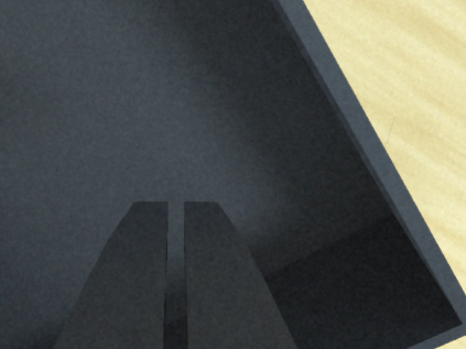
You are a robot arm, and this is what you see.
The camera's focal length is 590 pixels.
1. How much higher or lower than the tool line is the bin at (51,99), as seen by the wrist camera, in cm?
Up 0.5 cm
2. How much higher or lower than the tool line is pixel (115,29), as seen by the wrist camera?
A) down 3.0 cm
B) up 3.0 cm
B
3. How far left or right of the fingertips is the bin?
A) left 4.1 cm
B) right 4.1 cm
A
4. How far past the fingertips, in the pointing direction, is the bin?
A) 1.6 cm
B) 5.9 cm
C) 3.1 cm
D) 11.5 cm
B
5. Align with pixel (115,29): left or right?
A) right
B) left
B
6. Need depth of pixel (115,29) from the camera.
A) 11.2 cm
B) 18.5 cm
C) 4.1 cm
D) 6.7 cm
B
